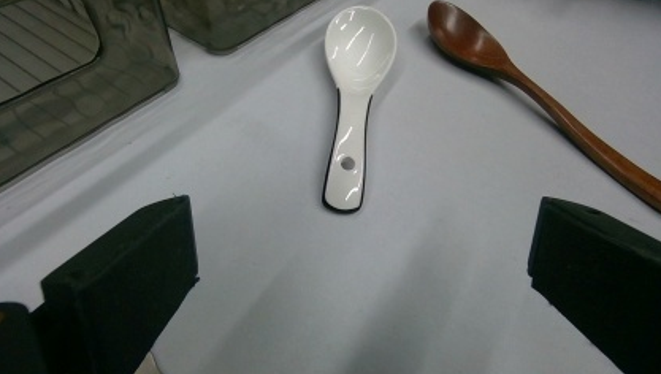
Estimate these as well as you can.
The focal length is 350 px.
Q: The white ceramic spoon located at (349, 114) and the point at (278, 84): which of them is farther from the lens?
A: point at (278, 84)
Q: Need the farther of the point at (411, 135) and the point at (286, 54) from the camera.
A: point at (286, 54)
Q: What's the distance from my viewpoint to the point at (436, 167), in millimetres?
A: 170
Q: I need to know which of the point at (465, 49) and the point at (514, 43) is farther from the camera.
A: point at (514, 43)
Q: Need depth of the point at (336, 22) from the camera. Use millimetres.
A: 203
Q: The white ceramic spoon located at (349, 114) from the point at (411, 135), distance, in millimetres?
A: 38
